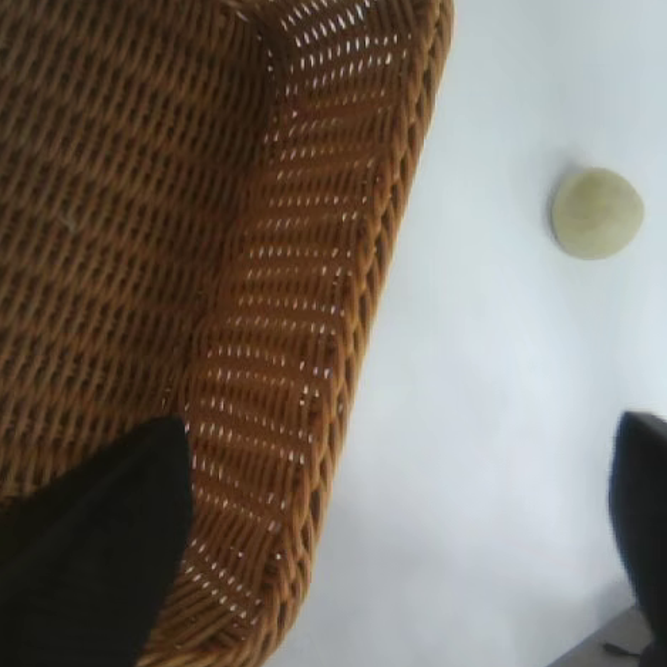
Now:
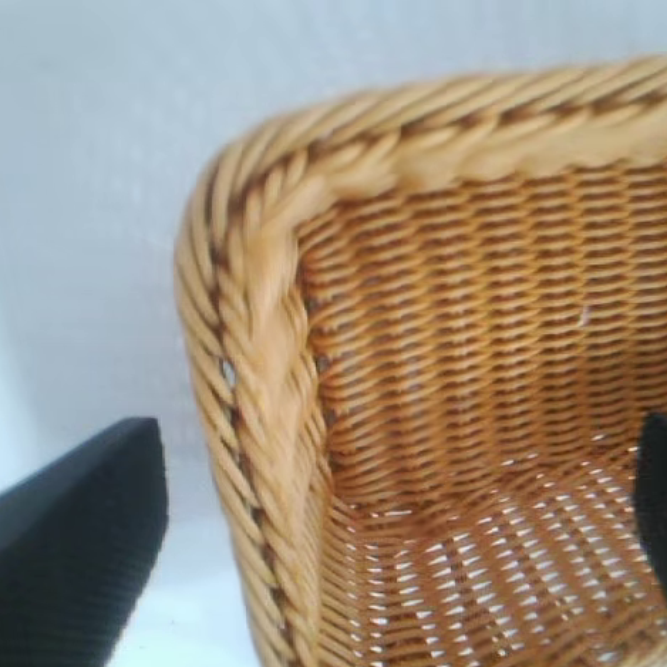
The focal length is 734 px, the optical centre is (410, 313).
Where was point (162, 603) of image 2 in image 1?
out of view
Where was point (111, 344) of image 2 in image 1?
out of view
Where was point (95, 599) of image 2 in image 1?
on the gripper
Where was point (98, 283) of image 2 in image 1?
out of view
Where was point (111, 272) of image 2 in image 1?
out of view
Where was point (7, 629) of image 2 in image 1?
on the gripper
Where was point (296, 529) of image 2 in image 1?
out of view
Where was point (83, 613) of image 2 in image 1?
on the gripper
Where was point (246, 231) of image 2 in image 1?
out of view
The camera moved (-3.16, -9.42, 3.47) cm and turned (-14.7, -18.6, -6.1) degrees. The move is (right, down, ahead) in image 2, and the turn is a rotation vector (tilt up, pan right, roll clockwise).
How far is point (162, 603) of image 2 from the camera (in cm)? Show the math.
Match in image 1: out of view, so can't triangulate
Depth ≈ 27.0 cm
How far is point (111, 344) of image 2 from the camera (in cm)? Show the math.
Match in image 1: out of view, so can't triangulate
Depth ≈ 24.0 cm
